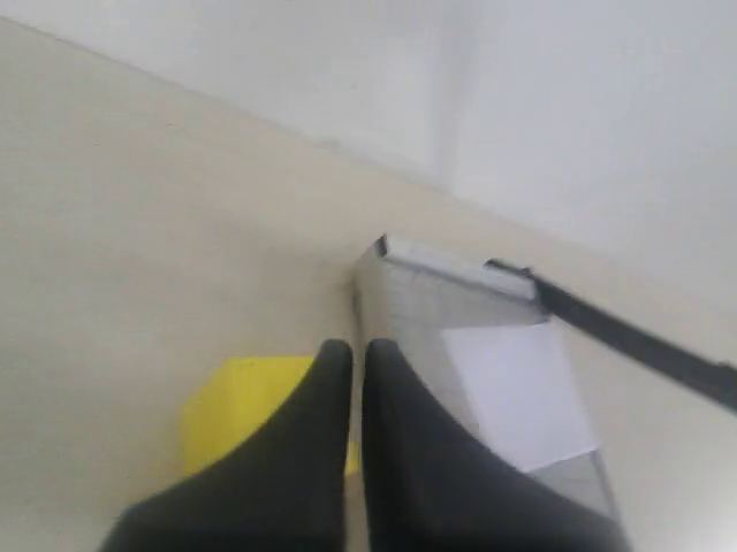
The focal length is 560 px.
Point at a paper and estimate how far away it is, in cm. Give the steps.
Position in the image: (513, 368)
Opposite edges: (497, 326), (545, 465)
Size in the image = √((545 - 497)² + (465 - 326)²) = 147 px
True size ≈ 10.6 cm
Distance from the camera = focal length × true size / size in the image = 560 × 10.6 / 147 = 40.4 cm
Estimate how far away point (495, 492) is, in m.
0.062
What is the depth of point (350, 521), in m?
0.317
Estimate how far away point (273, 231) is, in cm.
43.9
